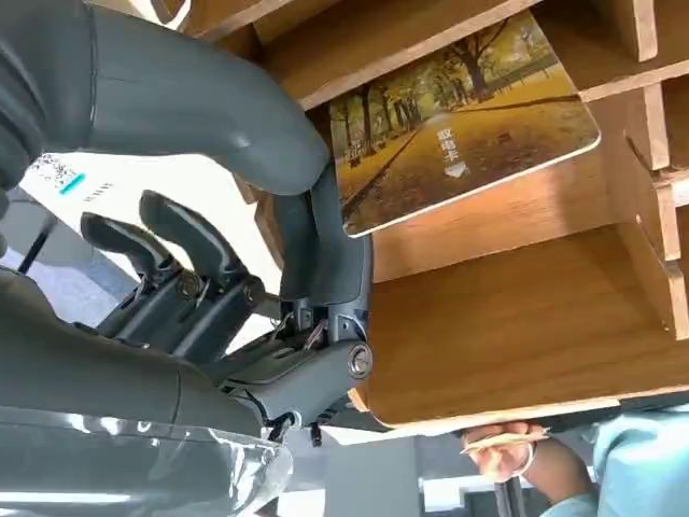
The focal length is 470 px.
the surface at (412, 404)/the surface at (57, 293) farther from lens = the surface at (57, 293)
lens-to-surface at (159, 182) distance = 0.25 meters
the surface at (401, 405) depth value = 0.17 meters
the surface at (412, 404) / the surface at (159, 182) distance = 0.17 meters
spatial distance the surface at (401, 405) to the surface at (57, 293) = 1.80 meters
